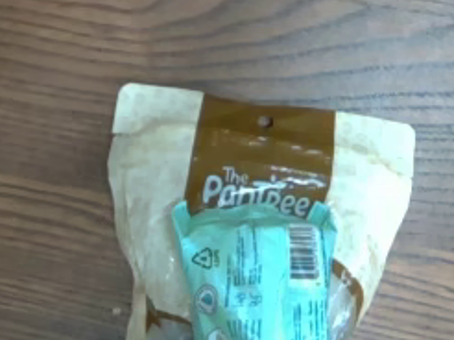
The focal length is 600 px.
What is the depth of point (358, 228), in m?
0.300
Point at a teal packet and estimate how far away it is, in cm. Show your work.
Position in the image: (255, 250)
Endpoints: (192, 331), (326, 328)
Span in pixels = √((326 - 192)² + (331 - 328)²) = 134 px
True span ≈ 6.0 cm
Depth = focal length · true span / span in pixels = 600 · 6.0 / 134 = 26.9 cm
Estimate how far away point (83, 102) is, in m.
0.317
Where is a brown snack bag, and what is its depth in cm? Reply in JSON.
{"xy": [215, 152], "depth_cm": 29.2}
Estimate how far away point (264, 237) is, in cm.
26.9
